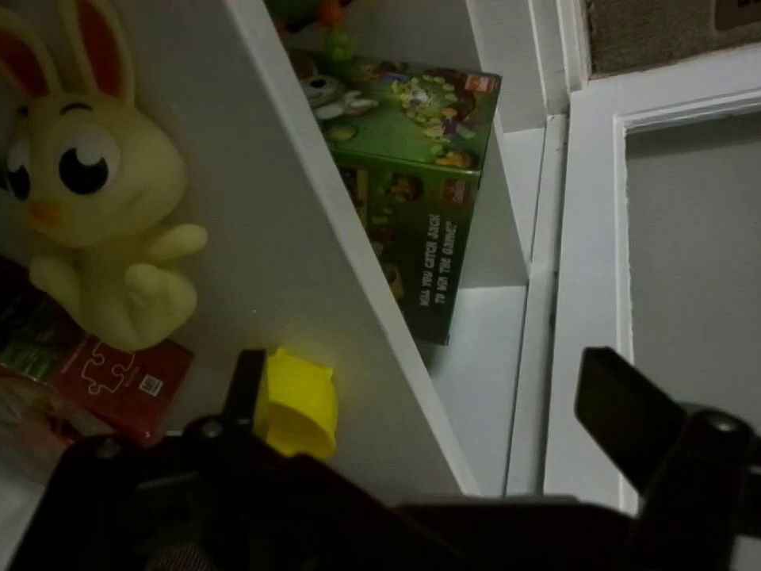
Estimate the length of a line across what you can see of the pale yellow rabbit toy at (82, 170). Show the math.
True span ~ 5.4 cm
Endpoints: (8, 188), (177, 148)
Span in the image = sqrt((177 - 8)**2 + (188 - 148)**2) = 174 px
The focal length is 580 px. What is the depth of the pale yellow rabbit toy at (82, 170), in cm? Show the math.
Distance from the camera = focal length * true span / span in the image = 580 * 5.4 / 174 = 18.0 cm
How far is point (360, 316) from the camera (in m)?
0.249
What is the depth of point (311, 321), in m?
0.262
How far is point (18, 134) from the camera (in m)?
0.180
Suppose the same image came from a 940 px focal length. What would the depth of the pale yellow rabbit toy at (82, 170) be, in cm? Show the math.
Distance from the camera = focal length * true span / span in the image = 940 * 5.4 / 174 = 29.2 cm
